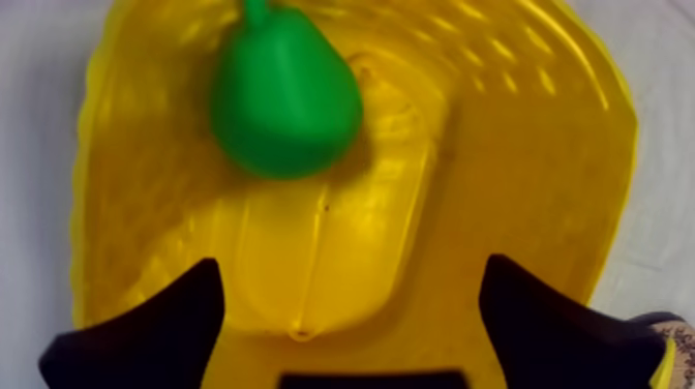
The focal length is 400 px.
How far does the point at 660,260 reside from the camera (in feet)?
0.894

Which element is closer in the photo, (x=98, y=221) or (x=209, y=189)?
(x=98, y=221)

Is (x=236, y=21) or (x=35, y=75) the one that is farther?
(x=35, y=75)

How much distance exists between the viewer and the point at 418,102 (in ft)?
0.689

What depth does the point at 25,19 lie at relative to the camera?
6.93 inches

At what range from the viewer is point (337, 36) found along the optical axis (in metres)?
0.189

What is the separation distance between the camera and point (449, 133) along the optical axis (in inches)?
8.45

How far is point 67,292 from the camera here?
0.219 m

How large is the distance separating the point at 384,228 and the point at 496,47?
0.392 feet

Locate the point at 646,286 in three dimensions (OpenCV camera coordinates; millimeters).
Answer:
(267, 79, 276)

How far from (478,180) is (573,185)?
2.43 inches

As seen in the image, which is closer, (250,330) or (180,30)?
(180,30)

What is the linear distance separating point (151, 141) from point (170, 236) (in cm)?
5.6

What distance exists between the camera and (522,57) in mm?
145

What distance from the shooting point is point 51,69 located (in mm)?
187

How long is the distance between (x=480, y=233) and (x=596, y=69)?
104mm

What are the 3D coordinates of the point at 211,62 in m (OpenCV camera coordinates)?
(-0.055, -0.055, 0.149)
